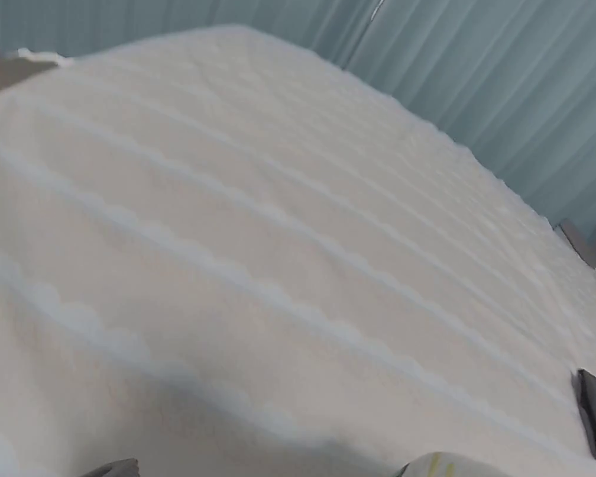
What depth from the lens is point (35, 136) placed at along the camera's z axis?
0.210 meters

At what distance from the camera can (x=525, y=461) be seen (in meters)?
0.190

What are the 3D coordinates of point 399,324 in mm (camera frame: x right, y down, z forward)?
(81, 66, 230)

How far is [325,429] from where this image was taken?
0.146m

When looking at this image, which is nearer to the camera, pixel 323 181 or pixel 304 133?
pixel 323 181

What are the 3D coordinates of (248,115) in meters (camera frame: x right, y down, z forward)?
(-0.059, -0.152, 0.373)

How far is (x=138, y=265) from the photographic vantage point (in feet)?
0.555

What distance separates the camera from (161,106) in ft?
1.025

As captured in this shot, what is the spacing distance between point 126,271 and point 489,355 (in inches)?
12.63

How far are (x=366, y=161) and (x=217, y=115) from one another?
204 mm

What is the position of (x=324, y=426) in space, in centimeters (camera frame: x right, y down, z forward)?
(1.6, 10.2, 14.7)

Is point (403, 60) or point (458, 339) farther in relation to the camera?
point (403, 60)

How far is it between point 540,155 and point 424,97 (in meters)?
0.564

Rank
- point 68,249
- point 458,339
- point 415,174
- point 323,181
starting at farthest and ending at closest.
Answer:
point 415,174 > point 323,181 > point 458,339 > point 68,249

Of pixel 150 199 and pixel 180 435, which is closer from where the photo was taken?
pixel 180 435

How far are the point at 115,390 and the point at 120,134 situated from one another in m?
0.226

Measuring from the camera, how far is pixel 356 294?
0.759ft

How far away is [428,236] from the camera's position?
1.172ft

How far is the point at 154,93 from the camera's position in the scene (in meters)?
0.331

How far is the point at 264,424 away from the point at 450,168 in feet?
2.172

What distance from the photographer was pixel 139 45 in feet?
1.460

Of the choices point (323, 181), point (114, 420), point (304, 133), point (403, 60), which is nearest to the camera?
point (114, 420)

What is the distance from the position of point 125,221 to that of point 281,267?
11.1 cm
